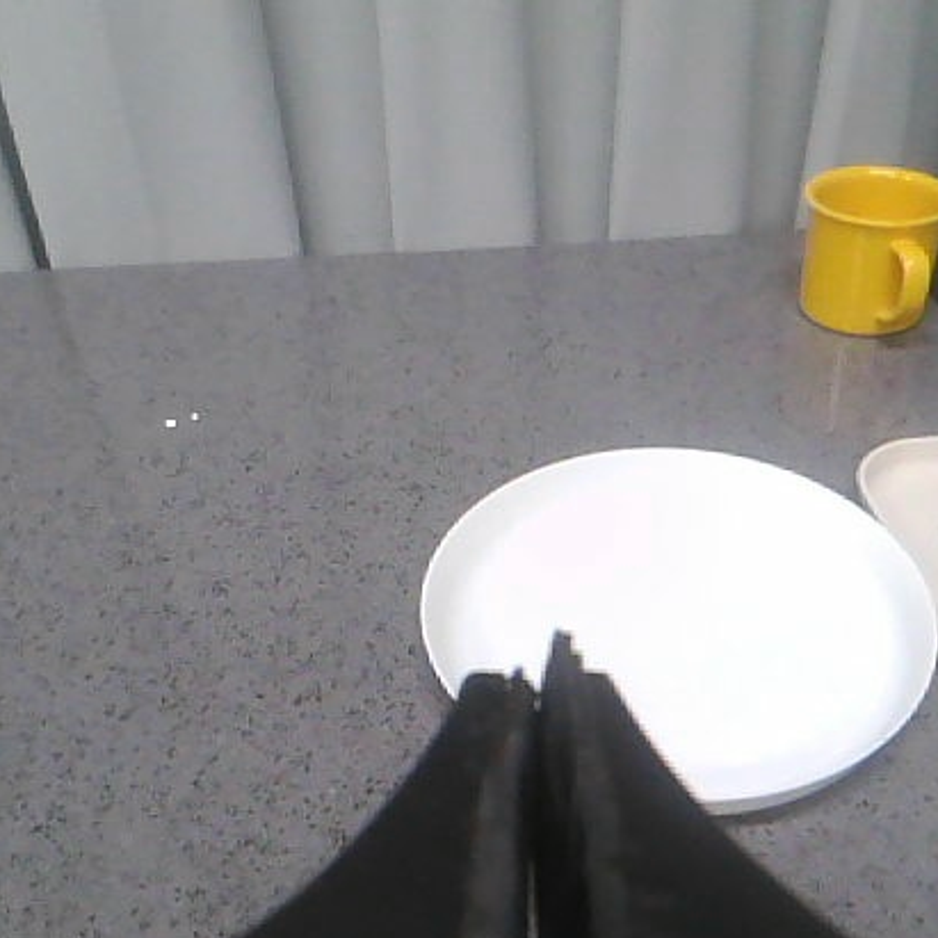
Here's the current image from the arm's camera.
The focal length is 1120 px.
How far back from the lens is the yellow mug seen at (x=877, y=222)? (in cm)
55.6 centimetres

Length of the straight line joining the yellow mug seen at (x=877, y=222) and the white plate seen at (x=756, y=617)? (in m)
0.236 metres

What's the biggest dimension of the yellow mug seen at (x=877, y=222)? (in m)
0.094 metres

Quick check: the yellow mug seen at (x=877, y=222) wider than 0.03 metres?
Yes

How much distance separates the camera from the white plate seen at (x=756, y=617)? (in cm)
43.2 centimetres

